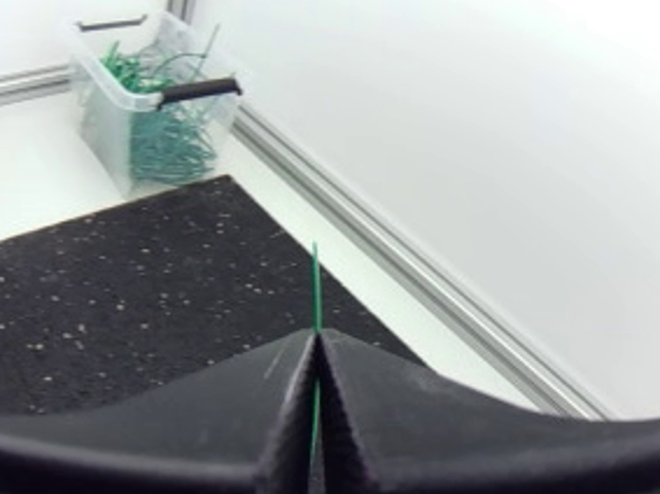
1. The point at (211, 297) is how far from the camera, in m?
~0.58 metres
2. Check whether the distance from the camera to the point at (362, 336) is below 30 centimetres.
no
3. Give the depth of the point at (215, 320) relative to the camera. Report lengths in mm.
~557 millimetres
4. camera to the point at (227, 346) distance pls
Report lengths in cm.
~54 centimetres
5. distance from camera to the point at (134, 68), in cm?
~72 centimetres
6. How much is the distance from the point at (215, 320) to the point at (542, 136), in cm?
~41 centimetres
